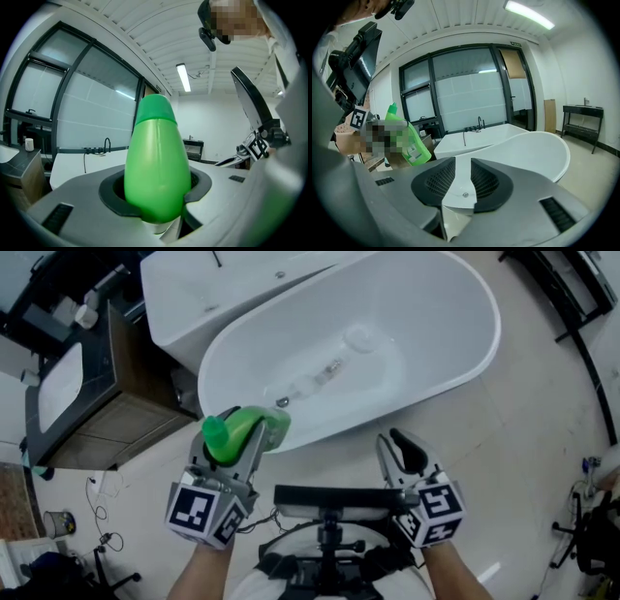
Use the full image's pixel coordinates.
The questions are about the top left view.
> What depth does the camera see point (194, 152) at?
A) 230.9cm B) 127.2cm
A) 230.9cm
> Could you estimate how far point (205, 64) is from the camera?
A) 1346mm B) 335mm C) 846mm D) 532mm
A) 1346mm
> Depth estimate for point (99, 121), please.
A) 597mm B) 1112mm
B) 1112mm
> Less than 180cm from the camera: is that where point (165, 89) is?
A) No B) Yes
A) No
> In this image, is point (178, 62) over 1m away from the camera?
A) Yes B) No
A) Yes
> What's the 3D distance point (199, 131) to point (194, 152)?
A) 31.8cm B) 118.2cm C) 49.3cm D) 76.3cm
D) 76.3cm
